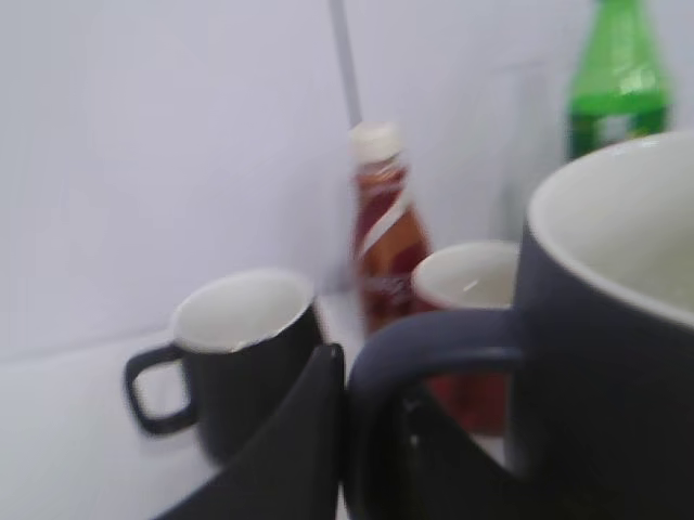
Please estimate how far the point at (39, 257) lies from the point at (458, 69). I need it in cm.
approximately 35.4 cm
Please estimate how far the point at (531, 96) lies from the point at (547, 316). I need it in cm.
approximately 40.7 cm
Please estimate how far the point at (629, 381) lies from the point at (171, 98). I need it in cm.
approximately 37.9 cm
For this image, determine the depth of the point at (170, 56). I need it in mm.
approximately 378 mm
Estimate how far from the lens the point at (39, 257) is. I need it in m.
approximately 0.410 m
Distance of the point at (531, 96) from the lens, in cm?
approximately 44.3 cm
